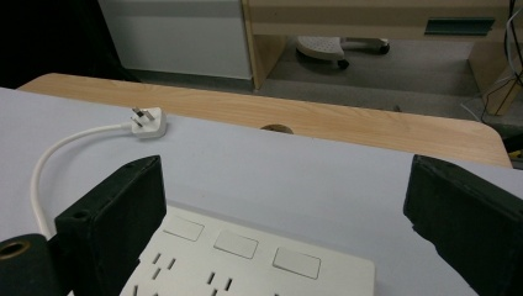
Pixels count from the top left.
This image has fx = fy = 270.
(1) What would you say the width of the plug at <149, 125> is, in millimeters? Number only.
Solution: 36
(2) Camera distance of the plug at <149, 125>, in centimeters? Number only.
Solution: 31.7
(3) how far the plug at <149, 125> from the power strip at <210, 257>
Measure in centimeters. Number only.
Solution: 19.4
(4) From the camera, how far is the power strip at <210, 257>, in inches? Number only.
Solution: 7.2
